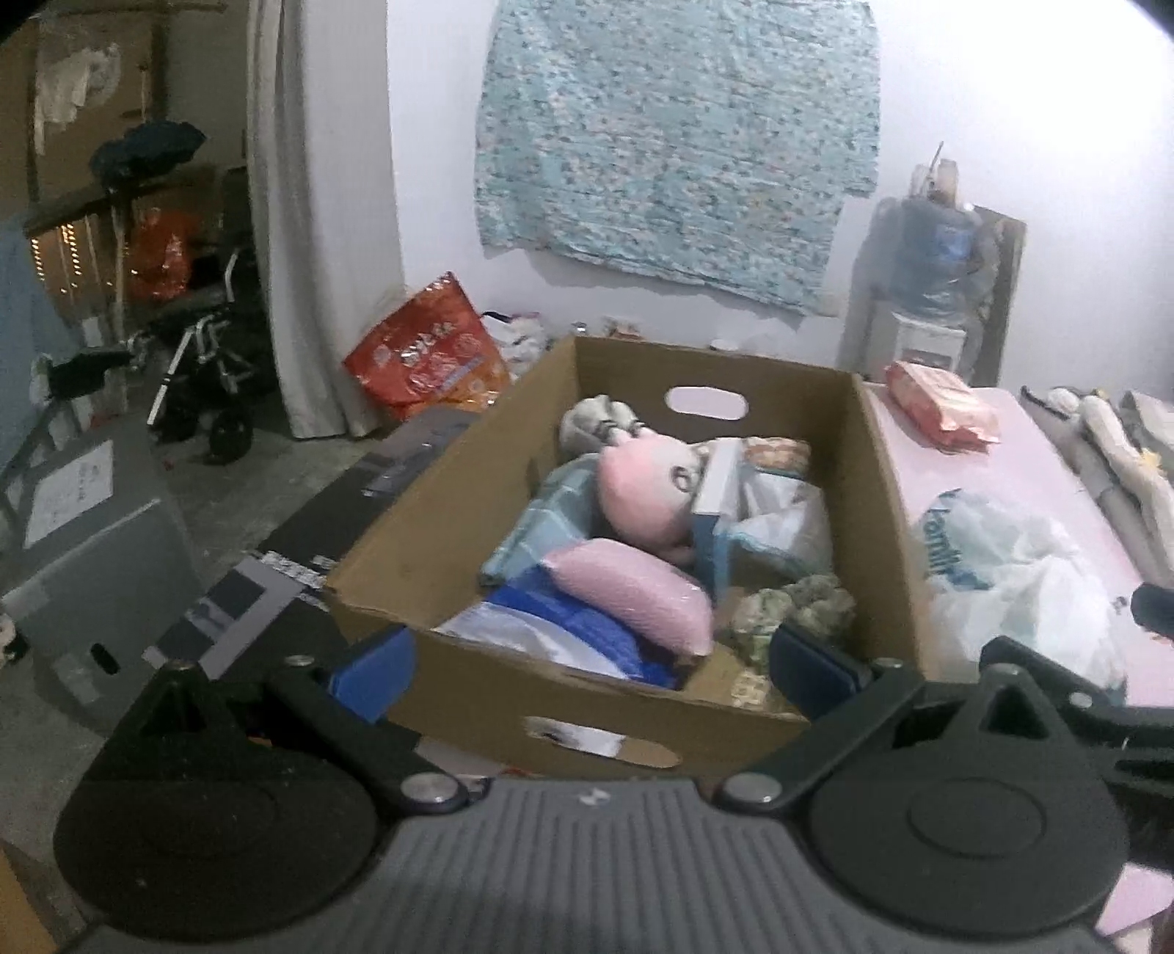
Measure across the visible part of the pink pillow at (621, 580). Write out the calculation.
True size ≈ 10.2 cm
Opposite edges: (564, 548), (711, 631)
Apparent size = √((711 - 564)² + (631 - 548)²) = 169 px
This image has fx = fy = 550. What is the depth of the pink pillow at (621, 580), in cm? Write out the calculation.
Distance from the camera = focal length × true size / apparent size = 550 × 10.2 / 169 = 33.2 cm
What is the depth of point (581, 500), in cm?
41.7
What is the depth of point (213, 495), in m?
1.322
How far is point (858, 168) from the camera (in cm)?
142.2
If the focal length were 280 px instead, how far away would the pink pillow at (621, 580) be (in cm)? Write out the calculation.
Distance from the camera = focal length × true size / apparent size = 280 × 10.2 / 169 = 16.9 cm
